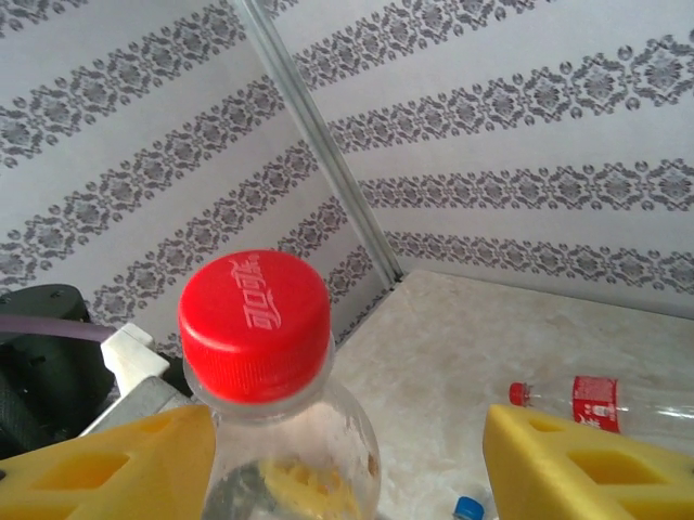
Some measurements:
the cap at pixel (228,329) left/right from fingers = 2.3cm to the left
